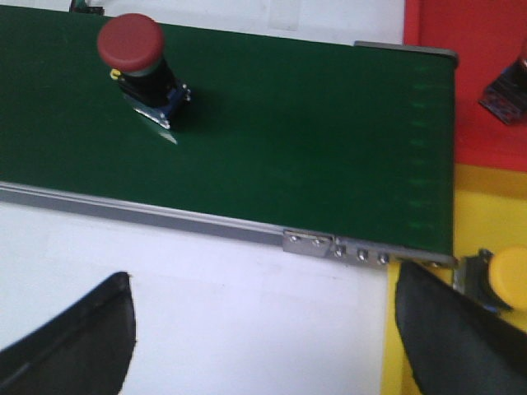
Wiping the photo from its right edge toward its left edge, which gets reached sooner, the red button at (130,41) or the yellow button at (507,267)?
a) the yellow button b) the red button
a) the yellow button
After a horizontal flip of the image, would the red button at (130,41) sit on the left side of the yellow button at (507,267)?
a) yes b) no
b) no
In image coordinates where y increases downward, which object has the smaller y value: the yellow button at (507,267) or the red button at (130,41)?
a) the yellow button b) the red button
b) the red button
Suppose a haze effect is added that grows stronger toward the bottom of the picture; which of the red button at (130,41) or the yellow button at (507,267) looks hazier?
a) the yellow button b) the red button
a) the yellow button
